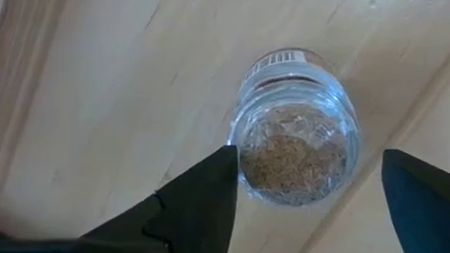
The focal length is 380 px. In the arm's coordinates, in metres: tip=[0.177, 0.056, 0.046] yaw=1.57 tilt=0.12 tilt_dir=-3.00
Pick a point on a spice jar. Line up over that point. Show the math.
Spice jar: pixel (295, 138)
Going straight down, the gripper lands at: (311, 162)
Error right in the image ≈ -0.005 m
Error up in the image ≈ 0.010 m
Image right, in the arm's axes = (cos(yaw), sin(yaw)) = (cos(1.57), sin(1.57)) = (0.001, 1.000)
Image up, in the arm's axes = (-sin(yaw), cos(yaw)) = (-1.000, 0.001)
Move = error right * image right + error up * image up = -0.005 * (0.001, 1.000) + 0.010 * (-1.000, 0.001) = (-0.010, -0.005) m
Target = tip + move = (0.177, 0.056) + (-0.010, -0.005) = (0.167, 0.051) m
Length of the move = sqrt((-0.010)^2 + (-0.005)^2) = 0.011 m
Lined up to begin with (within 0.02 m)? 0.011 < 0.02, so yes
